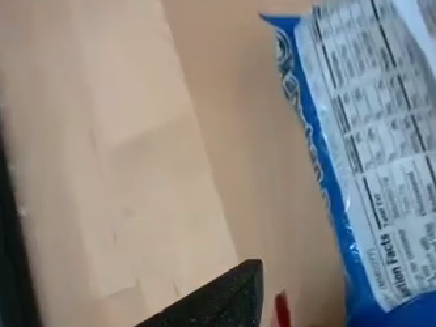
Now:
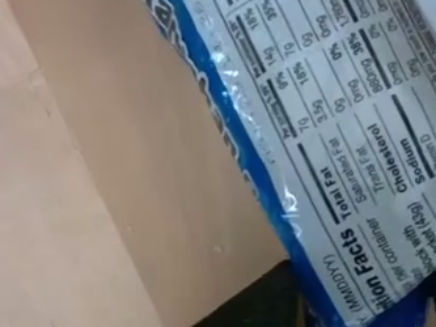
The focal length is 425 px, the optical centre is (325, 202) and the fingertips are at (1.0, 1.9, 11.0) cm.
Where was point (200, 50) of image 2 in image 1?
[312, 111]
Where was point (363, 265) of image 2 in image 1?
[392, 258]
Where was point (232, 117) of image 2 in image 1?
[324, 154]
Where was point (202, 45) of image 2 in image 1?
[313, 108]
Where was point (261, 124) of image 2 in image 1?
[342, 161]
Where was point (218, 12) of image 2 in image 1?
[326, 91]
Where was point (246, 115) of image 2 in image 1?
[333, 154]
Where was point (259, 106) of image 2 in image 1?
[343, 150]
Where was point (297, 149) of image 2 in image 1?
[362, 180]
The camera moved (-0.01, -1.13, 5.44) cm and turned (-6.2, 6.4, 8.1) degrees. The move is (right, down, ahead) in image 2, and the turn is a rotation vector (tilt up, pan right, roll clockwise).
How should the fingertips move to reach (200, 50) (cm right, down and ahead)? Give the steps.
In image 1: (312, 111)
Lens distortion: small
Corrected for the turn = (312, 111) rotated by (6.2, -6.4, -8.1) degrees = (246, 67)
Disparity in x = 246 − 200 = 46 px
Pixels from centre = 246 − 325 = -79 px
Depth = (focal length × move right − pixels from centre × move ahead) / disparity = (425 × (-0.01) − (-79) × 5.44) / 46 = (-4.25 − (-429.76)) / 46 = 425.51 / 46 = 9.3 cm
Right of the camera = (x − centre x) × depth / focal length = (200 − 325) × 9.3 / 425 = -2.7 cm
Down from the camera = (y − centre y) × depth / focal length = (50 − 202) × 9.3 / 425 = -3.3 cm
Offset = (right, down, depth) − fingertips = (-2.7, -3.3, 9.3) − (1.0, 1.9, 11.0) = (-3.7, -5.2, -1.7) cm
Between the fingers? no
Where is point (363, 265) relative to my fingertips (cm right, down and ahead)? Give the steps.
In image 1: (392, 258)
Lens distortion: small
Corrected for the turn = (392, 258) rotated by (6.2, -6.4, -8.1) degrees = (348, 205)
Disparity in y = 205 − 265 = -60 px
Pixels from centre = 205 − 202 = 3 px
Depth = (focal length × move down − pixels from centre × move ahead) / disparity = (425 × (-1.13) − 3 × 5.44) / (-60) = (-480.25 − 16.32) / (-60) = -496.57 / (-60) = 8.3 cm
Right of the camera = (x − centre x) × depth / focal length = (363 − 325) × 8.3 / 425 = 0.7 cm
Down from the camera = (y − centre y) × depth / focal length = (265 − 202) × 8.3 / 425 = 1.2 cm
Offset = (right, down, depth) − fingertips = (0.7, 1.2, 8.3) − (1.0, 1.9, 11.0) = (-0.3, -0.7, -2.7) cm
Between the fingers? maybe
